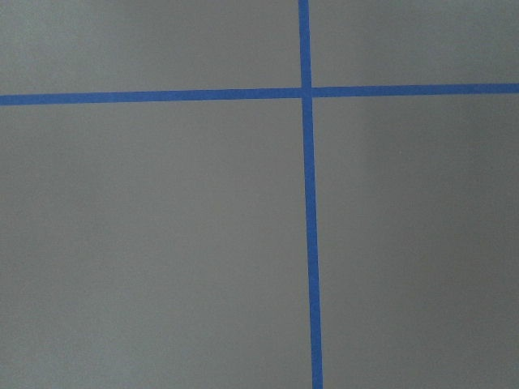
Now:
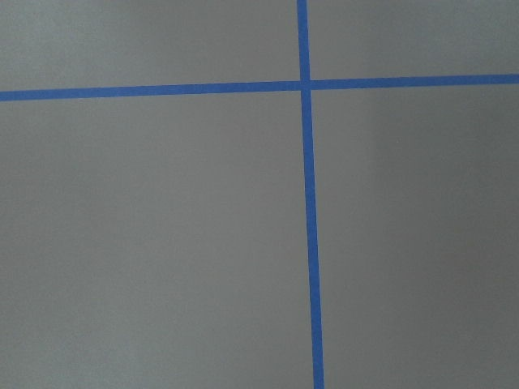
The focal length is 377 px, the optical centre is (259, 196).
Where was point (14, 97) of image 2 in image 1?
[2, 102]
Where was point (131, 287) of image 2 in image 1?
[127, 299]
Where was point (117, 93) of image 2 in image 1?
[112, 99]
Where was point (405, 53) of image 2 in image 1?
[407, 60]
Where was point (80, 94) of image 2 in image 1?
[72, 99]
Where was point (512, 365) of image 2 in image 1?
[510, 374]
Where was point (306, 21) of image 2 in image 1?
[307, 26]
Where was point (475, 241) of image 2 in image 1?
[475, 252]
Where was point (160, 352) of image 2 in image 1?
[156, 366]
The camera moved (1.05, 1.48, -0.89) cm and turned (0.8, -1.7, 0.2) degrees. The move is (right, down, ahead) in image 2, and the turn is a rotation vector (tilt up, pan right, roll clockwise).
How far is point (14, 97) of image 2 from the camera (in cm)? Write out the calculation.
In image 1: (2, 102)
Lens distortion: small
Corrected for the turn = (2, 102) rotated by (-0.8, 1.7, -0.2) degrees = (19, 110)
Disparity in y = 110 - 97 = 13 px
Pixels from centre = 110 - 196 = -86 px
Depth = (focal length × move down - pixels from centre × move ahead) / disparity = (377 × 1.48 - (-86) × (-0.89)) / 13 = (557.96 - 76.54) / 13 = 481.42 / 13 = 37.0 cm
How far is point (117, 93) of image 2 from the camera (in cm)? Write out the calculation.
In image 1: (112, 99)
Lens distortion: small
Corrected for the turn = (112, 99) rotated by (-0.8, 1.7, -0.2) degrees = (125, 106)
Disparity in y = 106 - 93 = 13 px
Pixels from centre = 106 - 196 = -90 px
Depth = (focal length × move down - pixels from centre × move ahead) / disparity = (377 × 1.48 - (-90) × (-0.89)) / 13 = (557.96 - 80.1) / 13 = 477.86 / 13 = 36.8 cm
